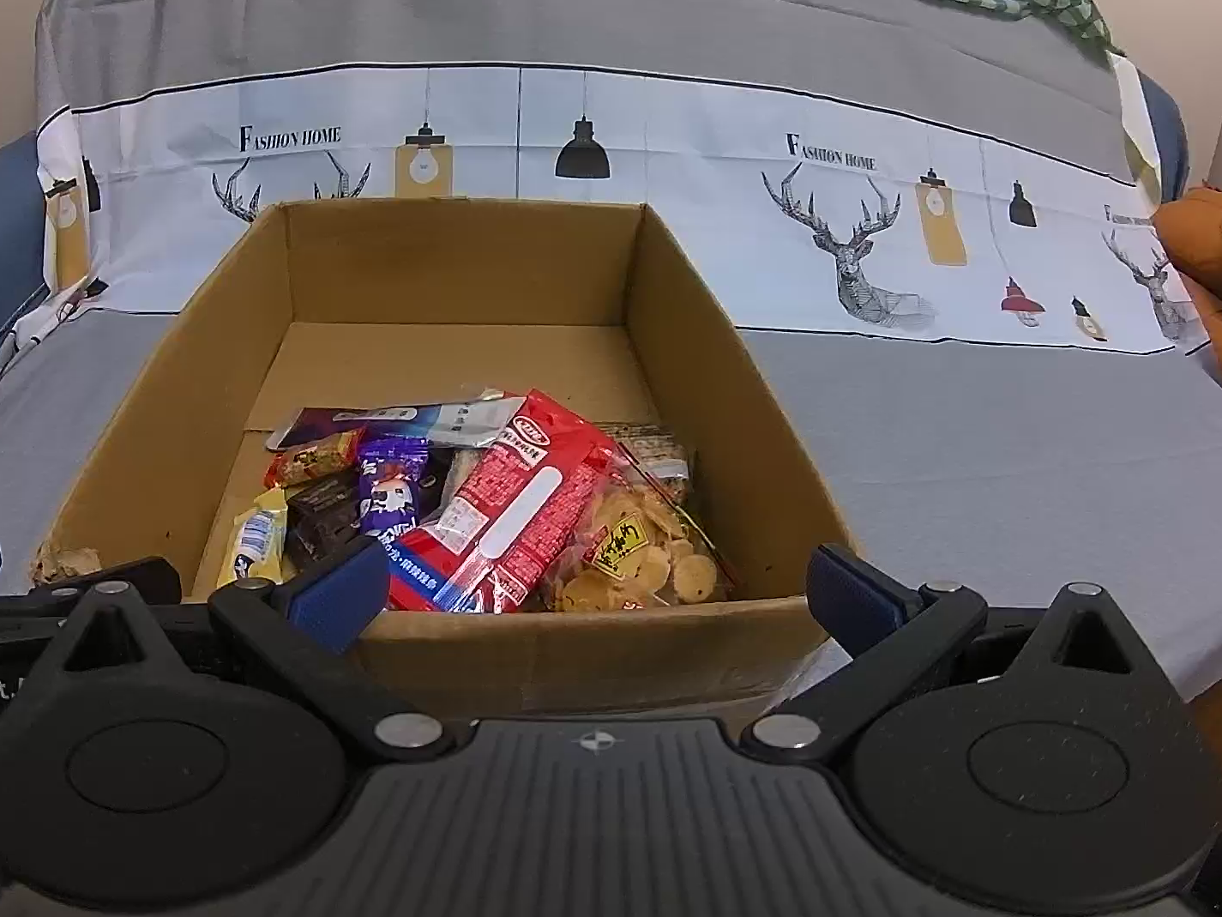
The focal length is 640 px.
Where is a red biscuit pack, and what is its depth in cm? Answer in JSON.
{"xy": [474, 561], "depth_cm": 25.7}
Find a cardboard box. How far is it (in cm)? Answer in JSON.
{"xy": [340, 301], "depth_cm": 45.9}
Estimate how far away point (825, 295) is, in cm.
65.4
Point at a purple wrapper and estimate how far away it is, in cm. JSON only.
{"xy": [388, 461], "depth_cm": 31.0}
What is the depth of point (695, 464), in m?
0.35
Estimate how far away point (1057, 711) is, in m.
0.05
